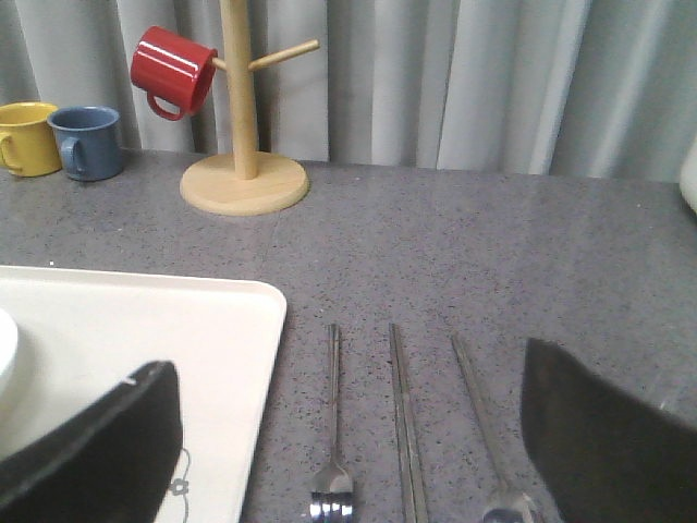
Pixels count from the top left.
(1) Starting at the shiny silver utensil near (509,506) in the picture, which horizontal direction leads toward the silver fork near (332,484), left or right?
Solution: left
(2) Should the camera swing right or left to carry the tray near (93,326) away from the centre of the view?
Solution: right
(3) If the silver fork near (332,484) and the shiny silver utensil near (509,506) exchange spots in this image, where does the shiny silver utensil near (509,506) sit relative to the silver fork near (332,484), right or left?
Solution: left
